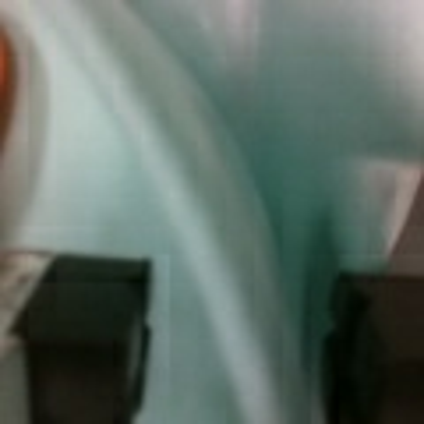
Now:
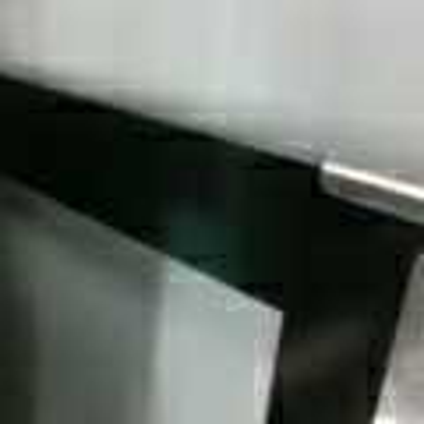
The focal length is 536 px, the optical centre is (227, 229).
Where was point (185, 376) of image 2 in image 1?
out of view
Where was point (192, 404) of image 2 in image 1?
out of view
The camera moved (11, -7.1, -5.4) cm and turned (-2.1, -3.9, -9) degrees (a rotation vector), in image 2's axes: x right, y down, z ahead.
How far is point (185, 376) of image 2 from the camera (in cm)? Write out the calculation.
In image 1: out of view, so can't triangulate
Estimated depth ≈ 16.4 cm
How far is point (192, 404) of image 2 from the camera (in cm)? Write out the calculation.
In image 1: out of view, so can't triangulate
Estimated depth ≈ 16.5 cm
